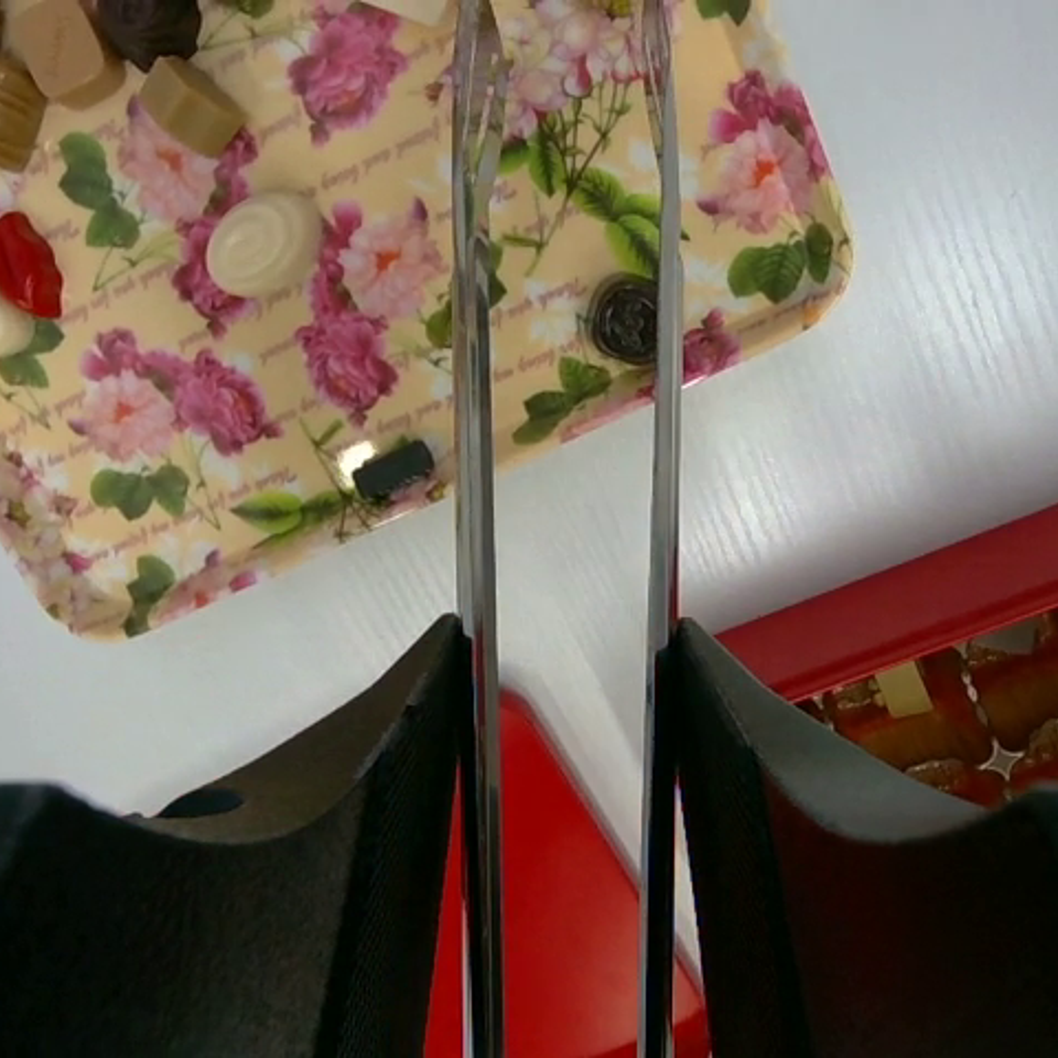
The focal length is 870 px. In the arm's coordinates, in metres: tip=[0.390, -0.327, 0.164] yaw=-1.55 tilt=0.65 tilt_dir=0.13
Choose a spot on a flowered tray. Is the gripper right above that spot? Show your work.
Flowered tray: at (146, 554)
Going straight down, the gripper lands at: (605, 488)
Gap right in the image ≈ -0.163 m
Gap up in the image ≈ -0.027 m
Image right, in the arm's axes = (cos(yaw), sin(yaw)) = (cos(-1.55), sin(-1.55)) = (0.021, -1.000)
Image up, in the arm's axes = (-sin(yaw), cos(yaw)) = (1.000, 0.021)
Move = gap right · image right + gap up · image up = -0.163 · (0.021, -1.000) + (-0.027) · (1.000, 0.021) = (-0.030, 0.162) m
Target = tip + move = (0.390, -0.327) + (-0.030, 0.162) = (0.360, -0.165) m
Distance to move = √((-0.030)² + 0.162²) = 0.165 m
Lined up (within 0.02 m)? 0.165 ≥ 0.02, so no
